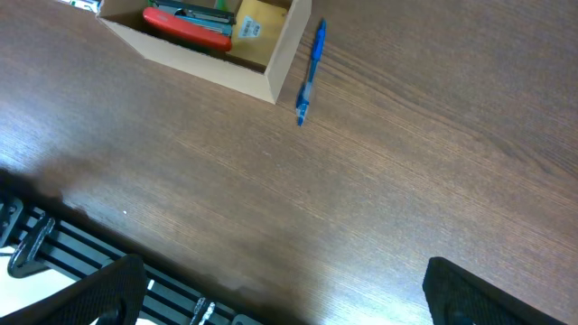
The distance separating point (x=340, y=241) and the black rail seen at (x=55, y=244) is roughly 0.36 meters.
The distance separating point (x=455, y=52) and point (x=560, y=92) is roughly 0.14 meters.
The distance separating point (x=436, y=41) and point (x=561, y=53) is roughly 0.16 meters.
